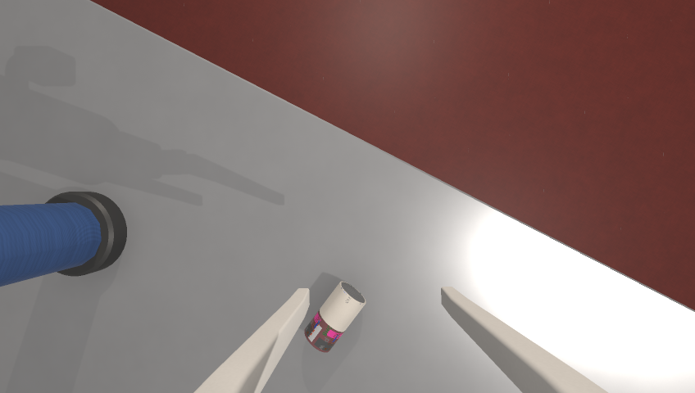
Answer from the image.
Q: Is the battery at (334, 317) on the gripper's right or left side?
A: Should be left.
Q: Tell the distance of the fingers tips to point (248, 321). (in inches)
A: 8.4 inches.
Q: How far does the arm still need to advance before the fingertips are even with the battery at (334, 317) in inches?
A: 4.5 inches from the fingertips.
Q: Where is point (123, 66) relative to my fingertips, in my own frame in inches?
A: 10.4 inches to the left, 7.5 inches up and 6.3 inches forward in the hand's frame.
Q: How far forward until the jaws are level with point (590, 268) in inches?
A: About 5.5 inches along the axis.
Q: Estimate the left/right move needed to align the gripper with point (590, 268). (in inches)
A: Estimate: 9.0 inches to the right.
